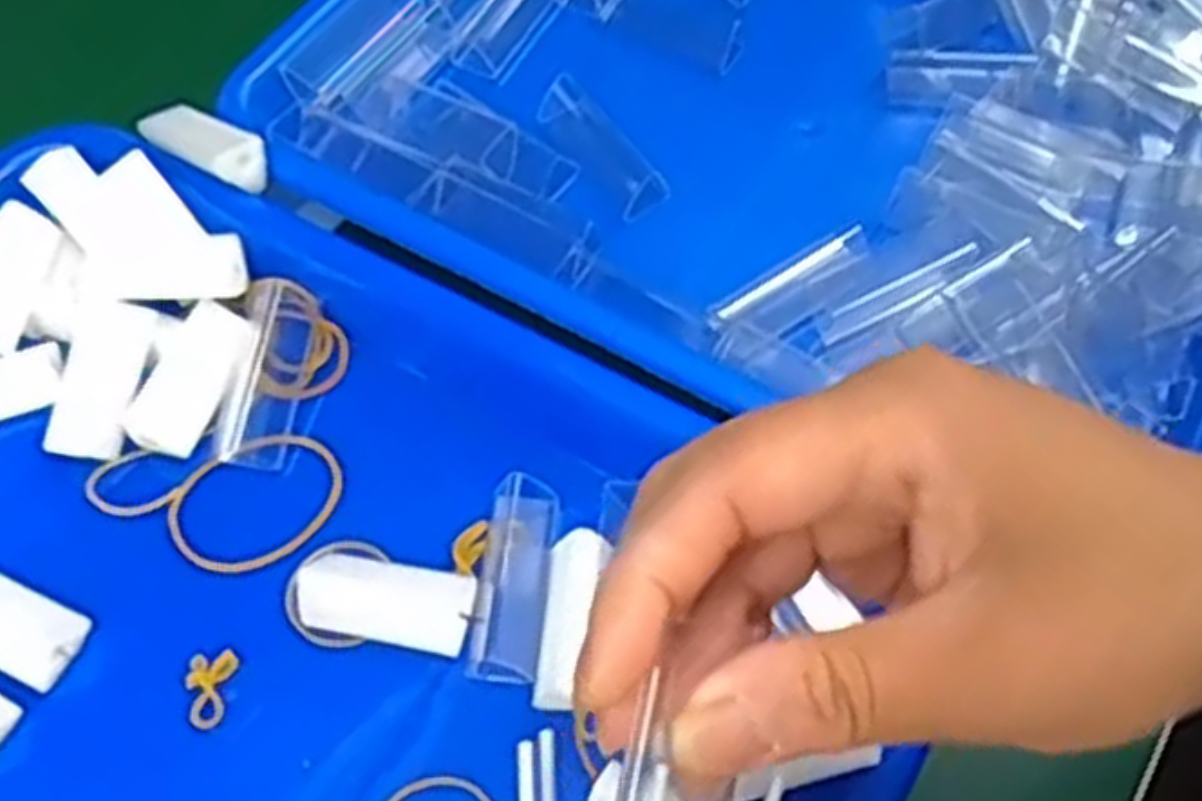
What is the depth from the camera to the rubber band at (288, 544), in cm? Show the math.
Edges: (169, 537), (345, 479)
Real span across the line of sight ~ 5.4 cm
Span in the image = sqrt((345 - 169)**2 + (537 - 479)**2) = 185 px
Focal length ~ 1270 px
Depth = focal length * real span / span in the image = 1270 * 5.4 / 185 = 37.1 cm
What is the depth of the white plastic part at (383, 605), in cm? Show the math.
Edges: (290, 586), (470, 620)
Real span across the line of sight ~ 5.0 cm
Span in the image = sqrt((470 - 290)**2 + (620 - 586)**2) = 183 px
Depth = focal length * real span / span in the image = 1270 * 5.0 / 183 = 34.7 cm
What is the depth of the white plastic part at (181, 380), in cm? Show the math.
Edges: (222, 304), (146, 452)
Real span across the line of sight ~ 4.9 cm
Span in the image = sqrt((222 - 146)**2 + (452 - 304)**2) = 166 px
Depth = focal length * real span / span in the image = 1270 * 4.9 / 166 = 37.5 cm
